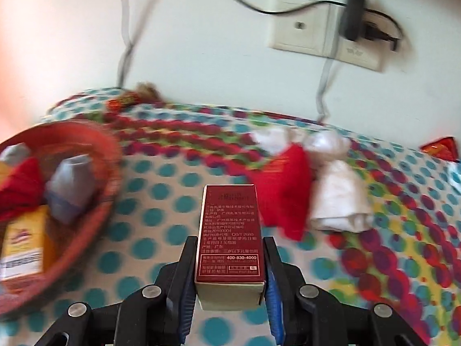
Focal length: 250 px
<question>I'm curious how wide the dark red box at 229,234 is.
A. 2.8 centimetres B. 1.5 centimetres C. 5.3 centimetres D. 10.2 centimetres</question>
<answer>A.</answer>
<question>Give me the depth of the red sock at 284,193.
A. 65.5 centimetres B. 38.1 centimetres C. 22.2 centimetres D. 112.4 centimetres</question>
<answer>C.</answer>
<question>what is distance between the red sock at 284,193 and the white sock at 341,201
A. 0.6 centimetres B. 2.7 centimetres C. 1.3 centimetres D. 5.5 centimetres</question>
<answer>D.</answer>
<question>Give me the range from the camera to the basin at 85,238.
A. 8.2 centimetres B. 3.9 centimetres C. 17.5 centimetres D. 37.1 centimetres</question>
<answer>C.</answer>
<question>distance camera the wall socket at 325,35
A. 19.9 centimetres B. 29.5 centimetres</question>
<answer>B.</answer>
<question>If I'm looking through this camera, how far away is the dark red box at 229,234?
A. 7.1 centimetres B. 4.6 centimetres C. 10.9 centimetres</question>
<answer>C.</answer>
